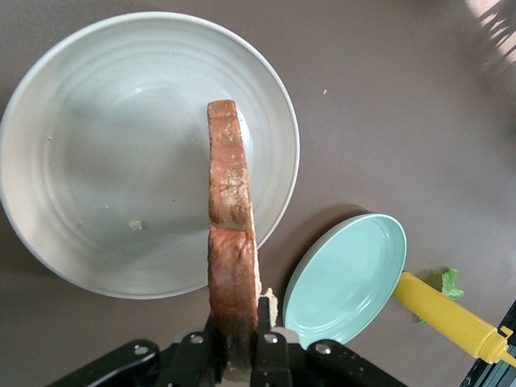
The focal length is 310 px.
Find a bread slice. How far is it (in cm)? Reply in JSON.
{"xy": [234, 276], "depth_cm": 11.4}
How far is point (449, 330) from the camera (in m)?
0.432
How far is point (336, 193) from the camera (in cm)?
34.8
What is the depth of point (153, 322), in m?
0.280
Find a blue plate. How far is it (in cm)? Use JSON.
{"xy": [344, 278], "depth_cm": 41.7}
